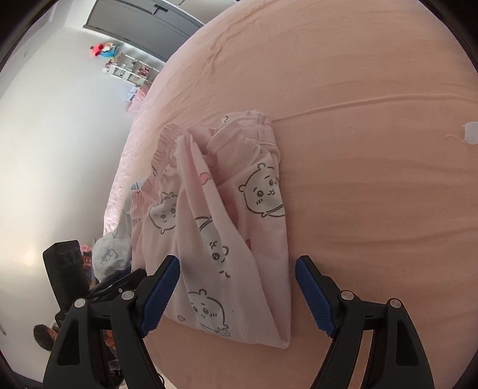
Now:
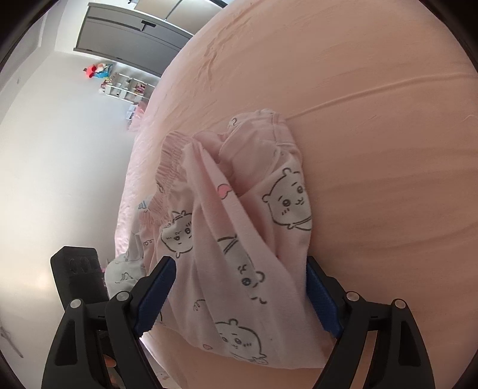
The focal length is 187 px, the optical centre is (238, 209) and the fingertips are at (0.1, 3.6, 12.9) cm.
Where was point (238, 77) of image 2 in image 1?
[240, 75]
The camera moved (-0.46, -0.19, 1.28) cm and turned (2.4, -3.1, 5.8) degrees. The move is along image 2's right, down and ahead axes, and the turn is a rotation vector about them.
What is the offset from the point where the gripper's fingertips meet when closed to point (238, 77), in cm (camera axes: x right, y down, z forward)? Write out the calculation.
In image 1: (240, 75)
Lens distortion: too large to triangulate
Estimated depth ~ 18.2 cm
Right of the camera ~ 0.0 cm
Down from the camera ~ -15.7 cm
From the fingertips = (right, down, depth) - fingertips = (0.0, -15.7, 18.2) - (0.1, 3.6, 12.9) = (-0.1, -19.3, 5.3) cm
Is that point where the fingertips would close? no
